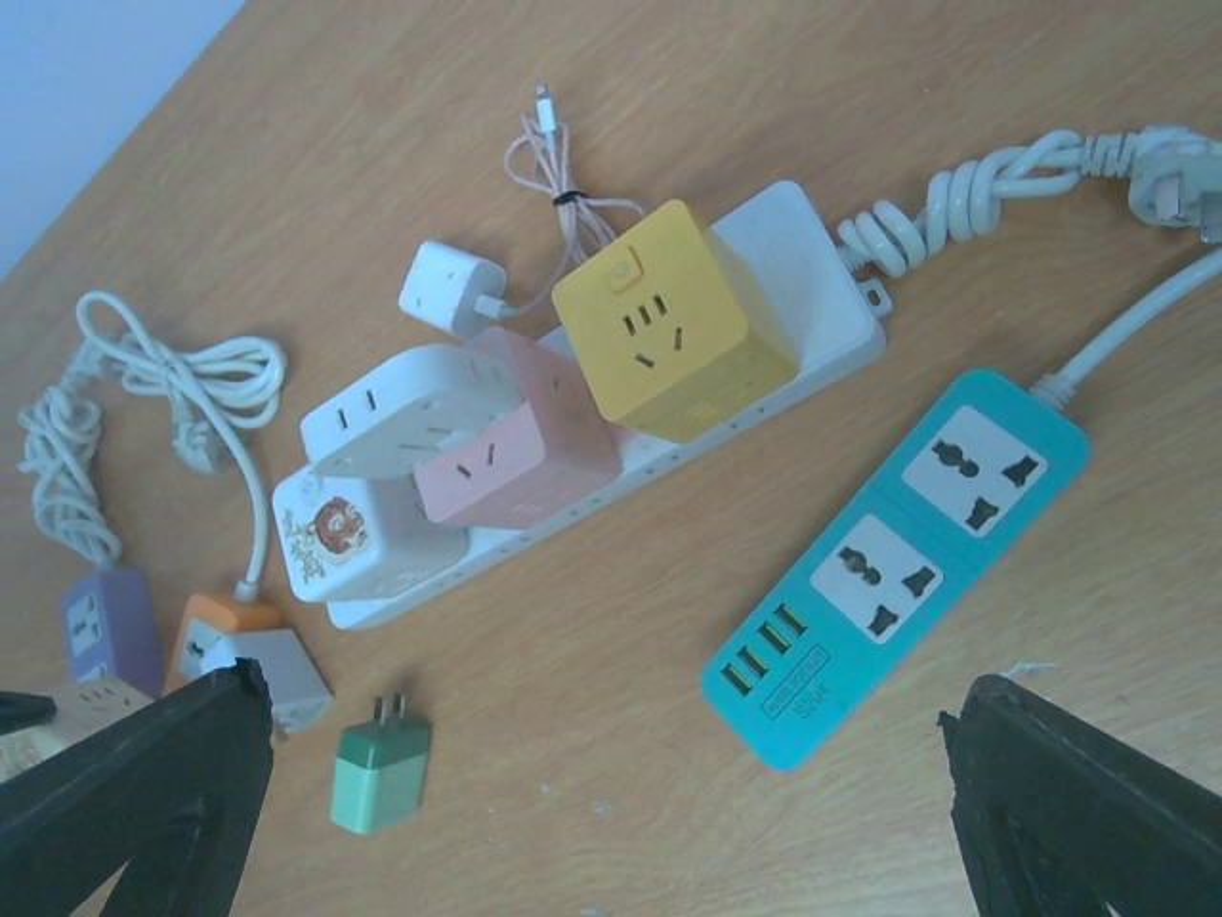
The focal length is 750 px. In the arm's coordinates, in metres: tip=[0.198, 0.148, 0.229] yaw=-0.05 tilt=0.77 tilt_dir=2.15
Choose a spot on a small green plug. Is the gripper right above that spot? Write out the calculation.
Small green plug: pixel (384, 753)
Going straight down, the gripper lands at: (888, 623)
Gap right in the image ~ -0.228 m
Gap up in the image ~ -0.069 m
Image right, in the arm's axes = (cos(yaw), sin(yaw)) = (cos(-0.05), sin(-0.05)) = (0.999, -0.050)
Image up, in the arm's axes = (-sin(yaw), cos(yaw)) = (0.050, 0.999)
Move = gap right * image right + gap up * image up = -0.228 * (0.999, -0.050) + (-0.069) * (0.050, 0.999) = (-0.231, -0.058) m
Goal = tip + move = (0.198, 0.148) + (-0.231, -0.058) = (-0.033, 0.090) m
Length of the move = sqrt((-0.231)**2 + (-0.058)**2) = 0.238 m
Lined up (within 0.02 m)? 0.238 >= 0.02, so no
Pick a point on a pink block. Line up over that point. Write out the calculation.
Pink block: pixel (548, 453)
Going straight down, the gripper lands at: (888, 623)
Gap right in the image ~ -0.103 m
Gap up in the image ~ 0.059 m
Image right, in the arm's axes = (cos(yaw), sin(yaw)) = (cos(-0.05), sin(-0.05)) = (0.999, -0.050)
Image up, in the arm's axes = (-sin(yaw), cos(yaw)) = (0.050, 0.999)
Move = gap right * image right + gap up * image up = -0.103 * (0.999, -0.050) + 0.059 * (0.050, 0.999) = (-0.100, 0.064) m
Goal = tip + move = (0.198, 0.148) + (-0.100, 0.064) = (0.098, 0.212) m
Length of the move = sqrt((-0.100)**2 + 0.064**2) = 0.119 m
Lined up to begin with (within 0.02 m)? 0.119 >= 0.02, so no
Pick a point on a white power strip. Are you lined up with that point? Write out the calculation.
White power strip: pixel (829, 314)
Going straight down, the gripper lands at: (888, 623)
Gap right in the image ~ -0.017 m
Gap up in the image ~ 0.113 m
Image right, in the arm's axes = (cos(yaw), sin(yaw)) = (cos(-0.05), sin(-0.05)) = (0.999, -0.050)
Image up, in the arm's axes = (-sin(yaw), cos(yaw)) = (0.050, 0.999)
Move = gap right * image right + gap up * image up = -0.017 * (0.999, -0.050) + 0.113 * (0.050, 0.999) = (-0.011, 0.114) m
Goal = tip + move = (0.198, 0.148) + (-0.011, 0.114) = (0.187, 0.262) m
Length of the move = sqrt((-0.011)**2 + 0.114**2) = 0.115 m
Lined up (within 0.02 m)? 0.115 >= 0.02, so no
